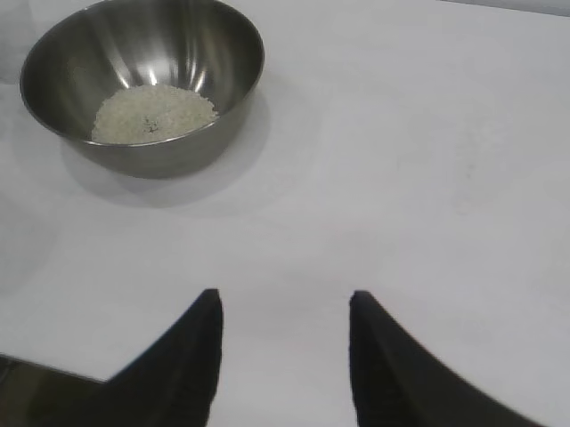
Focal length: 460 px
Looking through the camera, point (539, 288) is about 0.27 m away.
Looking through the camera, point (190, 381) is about 0.09 m away.
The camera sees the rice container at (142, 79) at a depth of 0.38 m.
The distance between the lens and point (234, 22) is 0.35 m.
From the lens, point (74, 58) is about 0.34 m away.
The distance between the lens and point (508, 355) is 0.25 m.
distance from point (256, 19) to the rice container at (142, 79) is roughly 0.13 m
